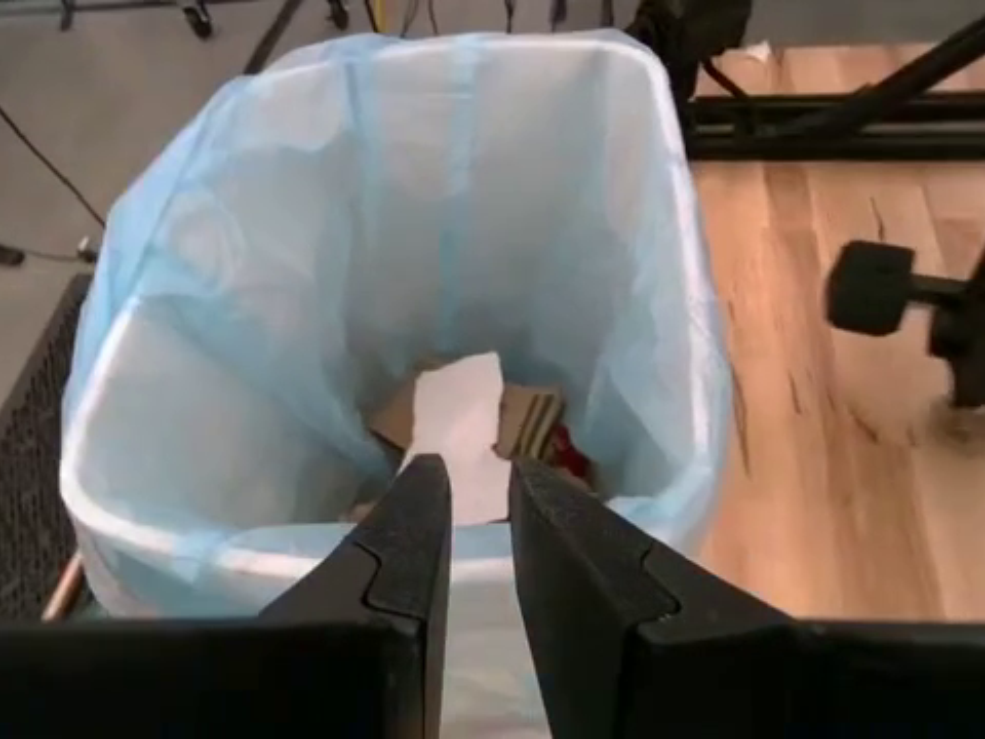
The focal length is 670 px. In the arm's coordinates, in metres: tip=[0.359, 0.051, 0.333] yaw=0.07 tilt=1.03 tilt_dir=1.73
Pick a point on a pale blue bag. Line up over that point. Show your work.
Pale blue bag: pixel (382, 206)
Where the gripper would land: below the image
Offset right in the image ≈ -0.044 m
Offset up in the image ≈ 0.200 m
Image right, in the arm's axes = (cos(yaw), sin(yaw)) = (cos(0.07), sin(0.07)) = (0.998, 0.070)
Image up, in the arm's axes = (-sin(yaw), cos(yaw)) = (-0.070, 0.998)
Move = offset right × image right + offset up × image up = -0.044 × (0.998, 0.070) + 0.200 × (-0.070, 0.998) = (-0.058, 0.197) m
New position = tip + move = (0.359, 0.051) + (-0.058, 0.197) = (0.301, 0.248) m
Length of the move = √((-0.058)² + 0.197²) = 0.205 m
Lined up already (within 0.02 m)? 0.205 ≥ 0.02, so no
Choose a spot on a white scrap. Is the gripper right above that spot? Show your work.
White scrap: pixel (464, 421)
Where the gripper would land: below the image
Offset right in the image ≈ -0.020 m
Offset up in the image ≈ 0.150 m
Image right, in the arm's axes = (cos(yaw), sin(yaw)) = (cos(0.07), sin(0.07)) = (0.998, 0.070)
Image up, in the arm's axes = (-sin(yaw), cos(yaw)) = (-0.070, 0.998)
Move = offset right × image right + offset up × image up = -0.020 × (0.998, 0.070) + 0.150 × (-0.070, 0.998) = (-0.030, 0.148) m
New position = tip + move = (0.359, 0.051) + (-0.030, 0.148) = (0.329, 0.199) m
Length of the move = √((-0.030)² + 0.148²) = 0.151 m
Lined up (within 0.02 m)? 0.151 ≥ 0.02, so no
